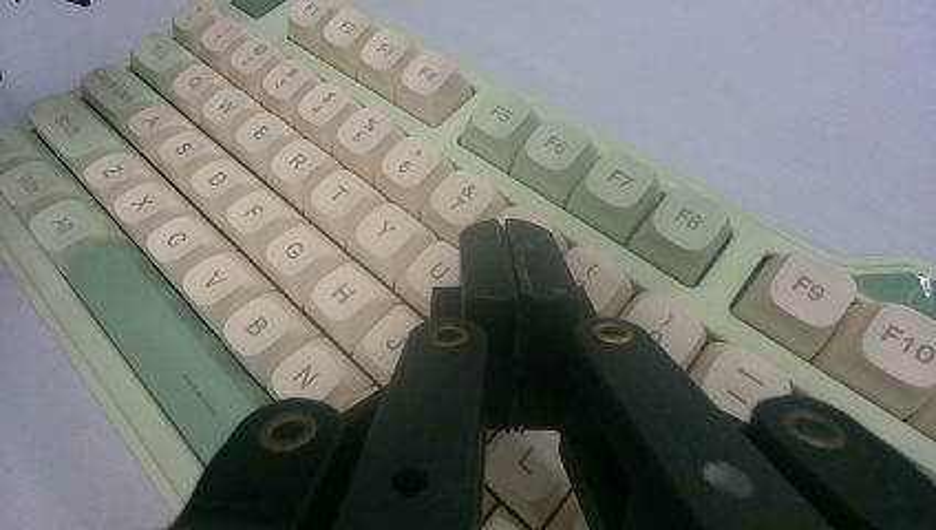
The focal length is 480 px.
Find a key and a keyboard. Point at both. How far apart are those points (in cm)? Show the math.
Key: at (875, 356), depth: about 9.4 cm
Keyboard: at (252, 182), depth: about 13.7 cm
Difference across the image: about 14.8 cm
Depth difference = 13.7 - 9.4 = 4.3 cm
Total distance = sqrt(difference across the image^2 + depth difference^2) = sqrt(14.8^2 + 4.3^2) = 15.4 cm
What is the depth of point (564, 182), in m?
0.124
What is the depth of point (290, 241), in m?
0.124
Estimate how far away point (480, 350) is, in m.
0.070
